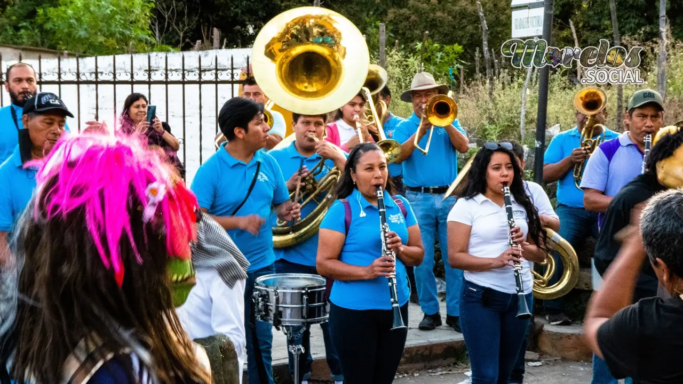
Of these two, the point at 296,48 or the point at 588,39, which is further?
the point at 588,39

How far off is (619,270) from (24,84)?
4.80 meters

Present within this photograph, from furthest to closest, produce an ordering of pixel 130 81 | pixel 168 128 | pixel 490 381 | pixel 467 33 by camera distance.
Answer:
pixel 467 33, pixel 130 81, pixel 168 128, pixel 490 381

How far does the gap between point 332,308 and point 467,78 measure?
15761 millimetres

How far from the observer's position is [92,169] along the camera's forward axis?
1.50 meters

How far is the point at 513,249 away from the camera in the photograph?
13.6 feet

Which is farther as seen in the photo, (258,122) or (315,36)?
(315,36)

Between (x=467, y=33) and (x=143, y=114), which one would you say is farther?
(x=467, y=33)

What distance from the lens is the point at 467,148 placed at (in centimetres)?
638

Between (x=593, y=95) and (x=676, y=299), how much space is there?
15.1ft

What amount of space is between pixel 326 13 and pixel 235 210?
7.72ft

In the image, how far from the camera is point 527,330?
4305mm

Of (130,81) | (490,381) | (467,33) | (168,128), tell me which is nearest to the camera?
(490,381)

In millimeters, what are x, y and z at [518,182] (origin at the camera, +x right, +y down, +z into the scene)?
(1033, -54, 4473)

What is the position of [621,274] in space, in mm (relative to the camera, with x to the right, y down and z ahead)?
(876, 259, 2398)

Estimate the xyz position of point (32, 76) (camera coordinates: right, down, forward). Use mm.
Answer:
(-2352, -883, 5840)

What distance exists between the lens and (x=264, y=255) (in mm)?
4633

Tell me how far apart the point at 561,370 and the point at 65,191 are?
5.20m

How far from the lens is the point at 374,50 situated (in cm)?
1616

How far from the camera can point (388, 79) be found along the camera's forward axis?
12242 mm

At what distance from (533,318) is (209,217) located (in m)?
3.73

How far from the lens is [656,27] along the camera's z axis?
63.5 feet

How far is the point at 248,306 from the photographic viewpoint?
15.3ft
